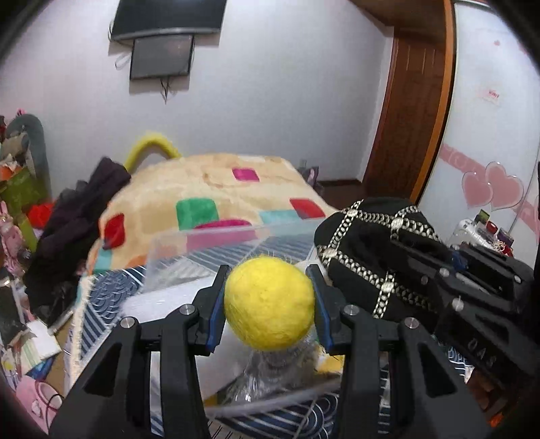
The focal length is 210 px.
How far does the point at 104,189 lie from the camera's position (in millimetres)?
534

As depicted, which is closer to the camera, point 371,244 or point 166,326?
point 166,326

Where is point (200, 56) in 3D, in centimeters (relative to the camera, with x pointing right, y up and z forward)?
(-45.2, 105.1, 99.0)

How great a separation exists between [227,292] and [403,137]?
2175 millimetres

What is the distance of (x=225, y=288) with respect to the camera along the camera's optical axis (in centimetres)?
9.2

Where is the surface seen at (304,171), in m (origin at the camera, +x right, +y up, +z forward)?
(0.284, 0.390, 1.700)

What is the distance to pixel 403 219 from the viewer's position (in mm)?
114

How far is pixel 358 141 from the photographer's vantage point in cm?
200.1

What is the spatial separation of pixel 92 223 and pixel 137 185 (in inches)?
7.70

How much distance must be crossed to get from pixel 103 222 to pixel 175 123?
102.5 centimetres

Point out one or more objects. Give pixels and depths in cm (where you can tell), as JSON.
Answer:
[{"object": "clear box", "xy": [215, 242]}, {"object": "cream blanket", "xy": [209, 188], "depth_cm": 56.8}, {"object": "yellow ball", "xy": [269, 303], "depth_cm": 8.0}, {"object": "bed", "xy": [101, 304], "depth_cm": 17.1}, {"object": "cap", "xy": [378, 250], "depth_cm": 12.5}]

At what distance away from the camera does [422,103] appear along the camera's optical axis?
1.303m

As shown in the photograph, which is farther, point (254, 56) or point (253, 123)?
point (253, 123)

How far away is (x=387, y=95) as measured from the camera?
1.641 meters

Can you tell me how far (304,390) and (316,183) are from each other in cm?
179.6

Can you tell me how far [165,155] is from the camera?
1270 millimetres

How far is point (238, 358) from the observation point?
4.47 inches

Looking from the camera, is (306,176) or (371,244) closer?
(371,244)
